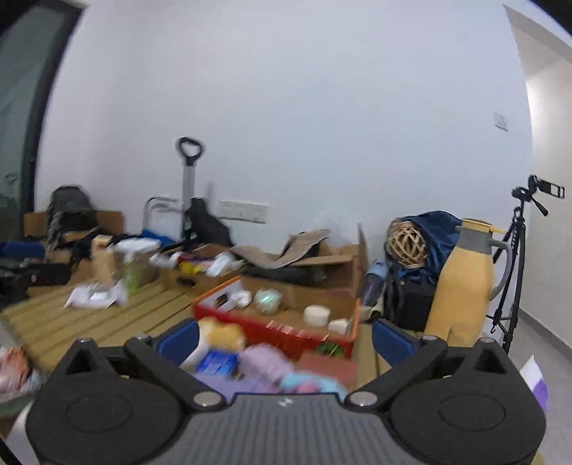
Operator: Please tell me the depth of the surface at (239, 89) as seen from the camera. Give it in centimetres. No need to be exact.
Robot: 119
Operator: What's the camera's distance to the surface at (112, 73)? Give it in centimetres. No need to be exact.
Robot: 132
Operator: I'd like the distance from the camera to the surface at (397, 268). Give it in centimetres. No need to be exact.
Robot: 101
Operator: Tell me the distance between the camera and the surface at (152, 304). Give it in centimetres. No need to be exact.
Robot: 63
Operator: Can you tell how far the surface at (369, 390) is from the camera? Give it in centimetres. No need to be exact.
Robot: 6
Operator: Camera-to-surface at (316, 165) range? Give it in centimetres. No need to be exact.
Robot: 119
